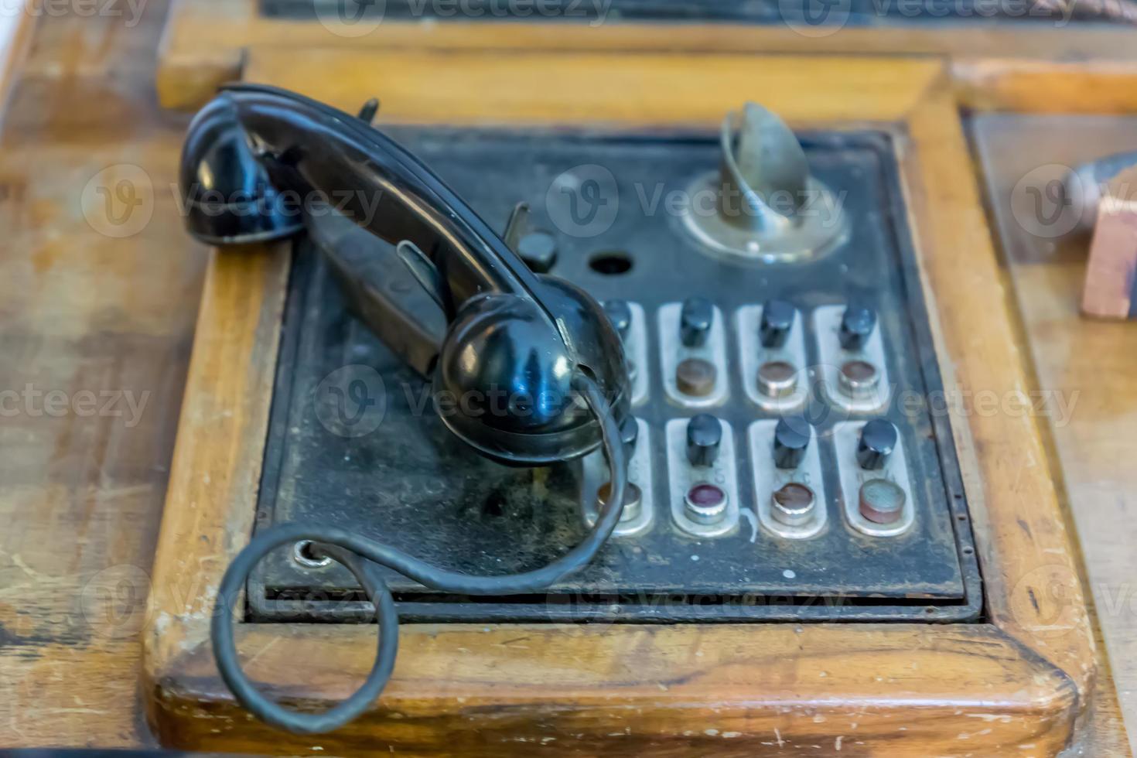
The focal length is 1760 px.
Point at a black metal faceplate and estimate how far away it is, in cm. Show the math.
Location: (546, 503)
Endpoints: (268, 440), (938, 389)
Span in pixels = √((938 − 268)² + (440 − 389)²) = 672 px
True span ≈ 28.5 cm
Depth = focal length × true span ÷ span in pixels = 1760 × 28.5 ÷ 672 = 74.6 cm
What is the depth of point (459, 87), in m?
0.893
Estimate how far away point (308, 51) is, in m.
0.903
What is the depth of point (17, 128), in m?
0.932
